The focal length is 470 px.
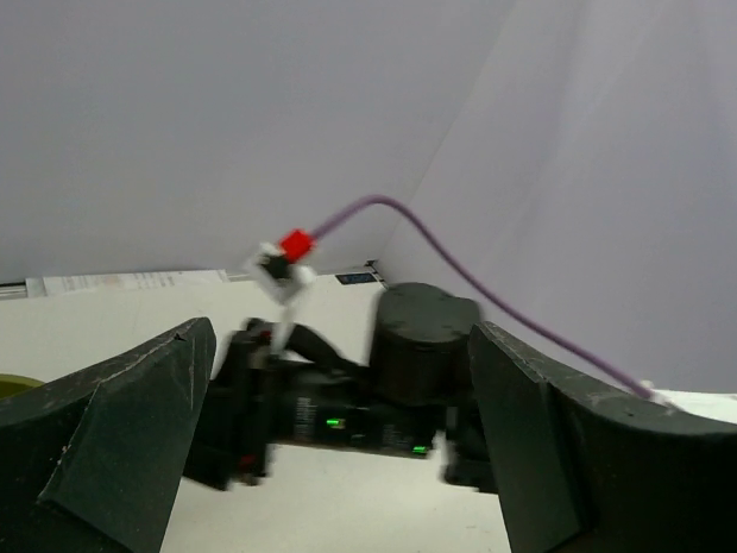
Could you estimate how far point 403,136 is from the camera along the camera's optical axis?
932 mm

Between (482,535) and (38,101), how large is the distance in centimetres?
81.0

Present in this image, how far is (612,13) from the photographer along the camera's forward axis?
754mm

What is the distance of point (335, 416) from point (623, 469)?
0.24 m

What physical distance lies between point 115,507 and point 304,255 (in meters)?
0.23

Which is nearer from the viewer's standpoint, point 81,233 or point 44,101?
point 44,101

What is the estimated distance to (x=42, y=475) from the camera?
6.9 centimetres

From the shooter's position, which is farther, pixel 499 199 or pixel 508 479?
pixel 499 199

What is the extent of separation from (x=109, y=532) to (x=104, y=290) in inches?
28.82

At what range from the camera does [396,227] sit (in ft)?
3.69

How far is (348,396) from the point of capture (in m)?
0.30

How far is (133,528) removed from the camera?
9.7 centimetres

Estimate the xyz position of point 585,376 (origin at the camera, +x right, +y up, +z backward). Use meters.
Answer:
(0.045, -0.021, -0.097)

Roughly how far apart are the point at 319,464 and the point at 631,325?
544mm

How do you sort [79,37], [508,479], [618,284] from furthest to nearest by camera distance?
[618,284] → [79,37] → [508,479]

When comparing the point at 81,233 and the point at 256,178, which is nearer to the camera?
the point at 81,233

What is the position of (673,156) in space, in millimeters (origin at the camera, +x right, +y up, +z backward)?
(459, 181, -709)

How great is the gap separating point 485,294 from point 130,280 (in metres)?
0.66

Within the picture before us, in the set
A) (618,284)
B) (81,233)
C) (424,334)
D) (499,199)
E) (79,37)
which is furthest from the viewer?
(499,199)

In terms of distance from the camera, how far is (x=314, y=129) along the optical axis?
800mm

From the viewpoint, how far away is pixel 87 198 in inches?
25.87

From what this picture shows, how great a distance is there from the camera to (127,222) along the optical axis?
2.364ft

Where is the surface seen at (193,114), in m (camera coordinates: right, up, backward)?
(-0.253, 0.233, -0.663)
